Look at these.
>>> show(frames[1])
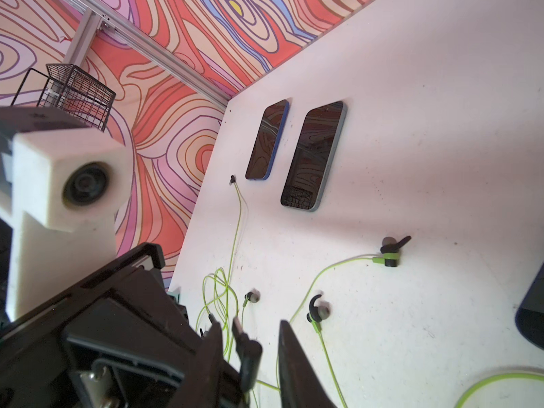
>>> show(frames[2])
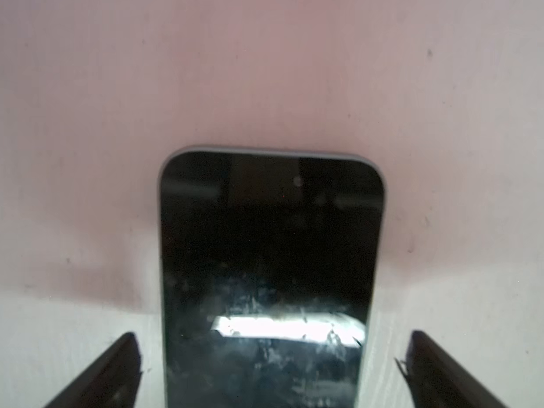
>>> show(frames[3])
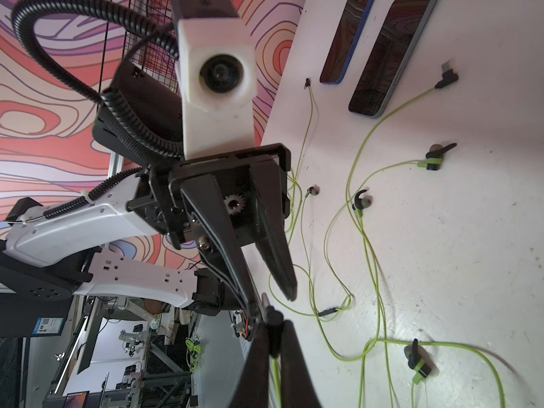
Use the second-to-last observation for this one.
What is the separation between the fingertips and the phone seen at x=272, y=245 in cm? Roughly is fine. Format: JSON {"estimate_cm": 3}
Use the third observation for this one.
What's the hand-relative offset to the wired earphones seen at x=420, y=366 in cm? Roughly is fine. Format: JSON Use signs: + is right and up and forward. {"right_cm": 13, "up_cm": -13, "forward_cm": 6}
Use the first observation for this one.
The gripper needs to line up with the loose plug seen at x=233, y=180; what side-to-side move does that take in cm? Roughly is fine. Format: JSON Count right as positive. {"right_cm": -4}
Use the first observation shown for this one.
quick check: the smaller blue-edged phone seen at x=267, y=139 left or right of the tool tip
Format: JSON {"estimate": "right"}
